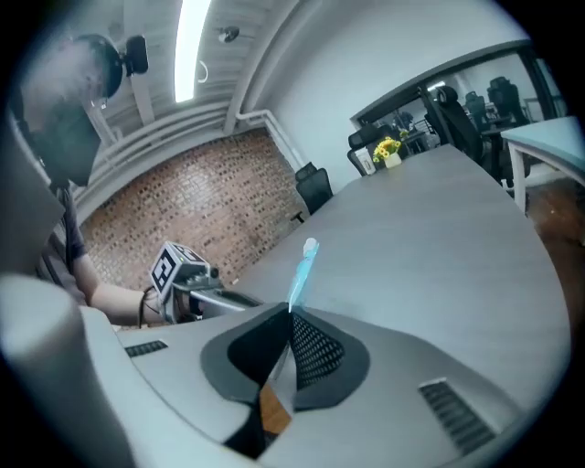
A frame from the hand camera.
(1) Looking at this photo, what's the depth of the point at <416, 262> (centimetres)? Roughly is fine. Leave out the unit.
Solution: 17
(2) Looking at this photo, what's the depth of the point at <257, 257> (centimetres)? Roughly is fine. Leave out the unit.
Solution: 192
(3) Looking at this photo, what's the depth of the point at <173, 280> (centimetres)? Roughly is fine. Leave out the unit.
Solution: 14
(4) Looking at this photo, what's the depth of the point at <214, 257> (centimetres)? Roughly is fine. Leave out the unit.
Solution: 162
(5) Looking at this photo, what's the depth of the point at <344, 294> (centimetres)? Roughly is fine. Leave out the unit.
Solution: 21
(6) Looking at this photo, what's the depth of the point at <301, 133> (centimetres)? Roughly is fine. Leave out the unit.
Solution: 185
